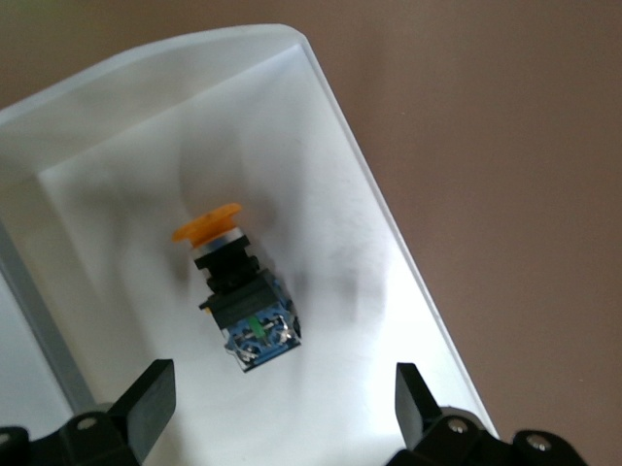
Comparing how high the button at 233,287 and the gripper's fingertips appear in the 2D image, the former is higher.
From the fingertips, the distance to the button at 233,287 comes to 5.0 cm.
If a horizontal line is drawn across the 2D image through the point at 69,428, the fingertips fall above it.
